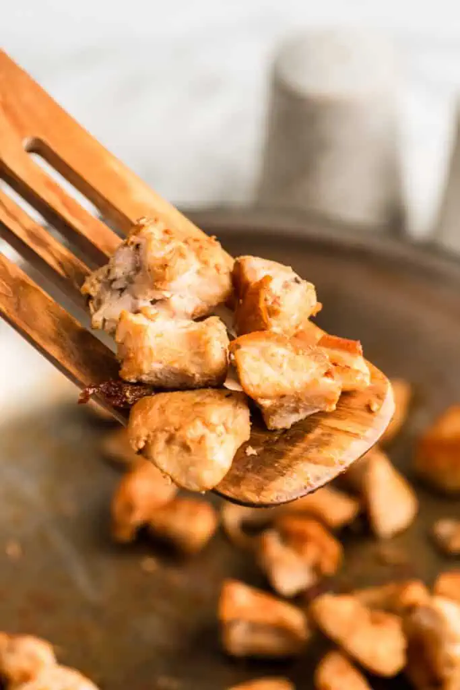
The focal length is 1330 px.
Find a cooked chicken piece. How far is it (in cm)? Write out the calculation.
Position in the image: (159, 276)
Opposite edges: (81, 291), (230, 262)
Apparent size = √((230 - 81)² + (291 - 262)²) = 152 px
True size ≈ 3.3 cm
Depth = focal length · true size / apparent size = 1330 · 3.3 / 152 = 28.9 cm
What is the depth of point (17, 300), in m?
0.295
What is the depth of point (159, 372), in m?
0.281
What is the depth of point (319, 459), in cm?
27.5
